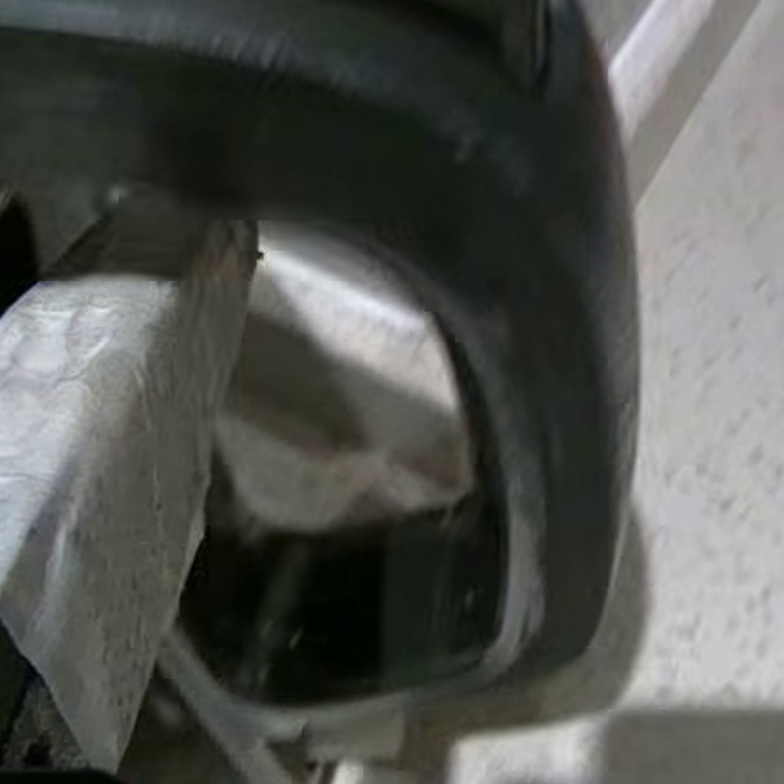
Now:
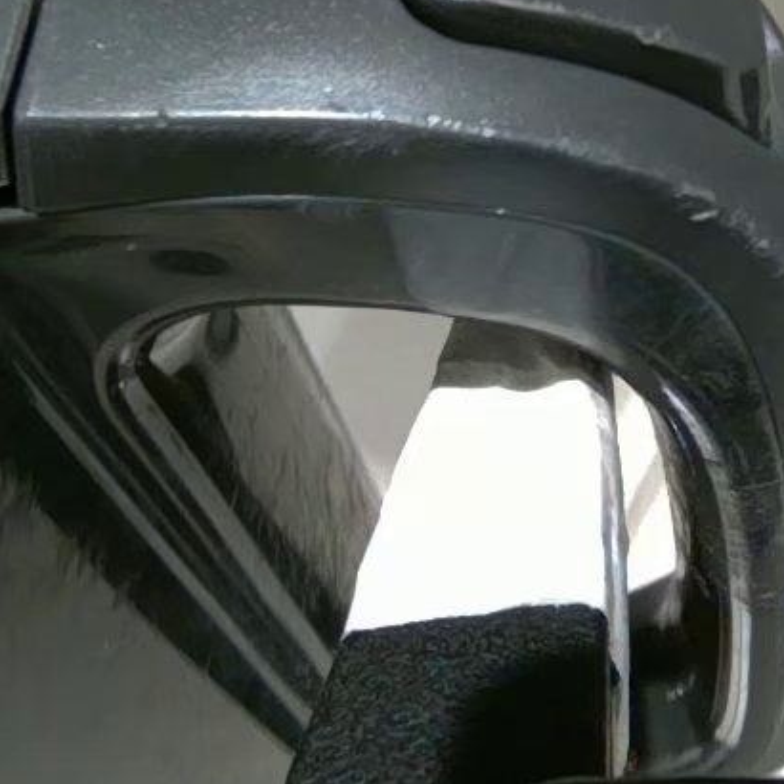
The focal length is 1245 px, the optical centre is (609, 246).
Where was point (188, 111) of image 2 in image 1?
moved
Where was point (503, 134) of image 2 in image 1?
moved
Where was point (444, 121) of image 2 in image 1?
moved
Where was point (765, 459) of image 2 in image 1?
on the gripper
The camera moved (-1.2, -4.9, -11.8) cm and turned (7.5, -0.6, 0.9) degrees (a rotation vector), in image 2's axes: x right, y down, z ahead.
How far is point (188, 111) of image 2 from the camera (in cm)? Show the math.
In image 1: it moved, so can't triangulate
Estimated depth ≈ 7.8 cm
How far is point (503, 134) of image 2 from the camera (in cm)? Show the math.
In image 1: it moved, so can't triangulate
Estimated depth ≈ 8.0 cm
